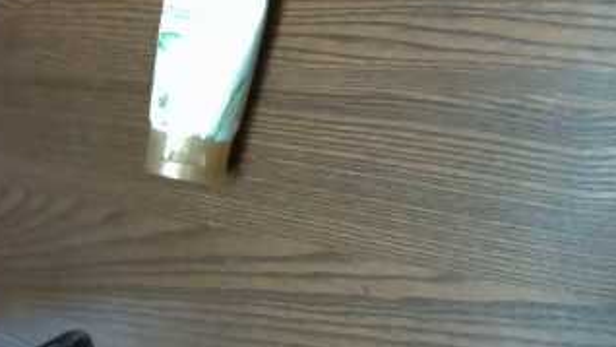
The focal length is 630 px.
Now determine: point (419, 194) or point (248, 342), which is farther from the camera? Reply in plain English.
For point (419, 194) versus point (248, 342), the deeper object is point (248, 342).
Between point (235, 301) and point (508, 159), which is at greater depth? Reply in plain English.
Of the two, point (235, 301) and point (508, 159), the farther is point (235, 301).
Which one is more in the foreground, point (483, 218) or point (68, 16)? Reply in plain English.
Looking at point (483, 218) and point (68, 16), the camera sits closer to point (483, 218).
